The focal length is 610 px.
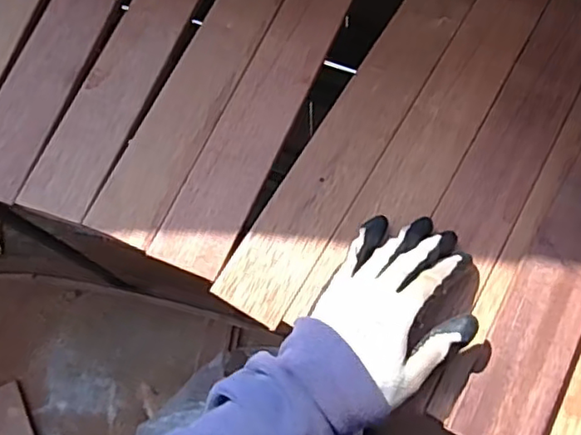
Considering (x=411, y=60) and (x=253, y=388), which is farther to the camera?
(x=411, y=60)

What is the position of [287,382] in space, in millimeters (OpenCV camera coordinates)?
(0, 108, 427)

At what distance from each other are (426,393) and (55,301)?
1.10m

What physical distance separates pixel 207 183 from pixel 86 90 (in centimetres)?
15.5

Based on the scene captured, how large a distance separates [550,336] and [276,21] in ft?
1.26

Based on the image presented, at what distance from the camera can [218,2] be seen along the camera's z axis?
23.94 inches

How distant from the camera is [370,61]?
573mm

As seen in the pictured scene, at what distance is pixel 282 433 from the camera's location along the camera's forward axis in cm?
41.4

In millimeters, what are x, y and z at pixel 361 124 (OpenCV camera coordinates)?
(68, -87, 554)

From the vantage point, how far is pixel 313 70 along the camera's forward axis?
0.57 meters

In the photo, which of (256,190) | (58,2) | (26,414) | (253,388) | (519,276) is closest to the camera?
(253,388)

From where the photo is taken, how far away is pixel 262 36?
592mm

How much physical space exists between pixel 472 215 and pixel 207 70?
28.6 cm

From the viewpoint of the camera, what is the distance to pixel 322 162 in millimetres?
544

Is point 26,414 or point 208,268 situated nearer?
point 208,268

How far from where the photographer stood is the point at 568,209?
1.677ft

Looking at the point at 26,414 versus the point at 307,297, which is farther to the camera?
the point at 26,414

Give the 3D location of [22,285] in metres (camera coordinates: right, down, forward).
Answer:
(-0.575, 0.137, 1.415)

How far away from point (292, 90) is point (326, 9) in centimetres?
9.8

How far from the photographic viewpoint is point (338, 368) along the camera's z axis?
17.21 inches

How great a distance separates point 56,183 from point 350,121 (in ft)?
0.88

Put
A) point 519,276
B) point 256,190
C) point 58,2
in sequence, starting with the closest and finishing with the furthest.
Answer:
1. point 519,276
2. point 256,190
3. point 58,2

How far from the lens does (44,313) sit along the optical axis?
140.2cm
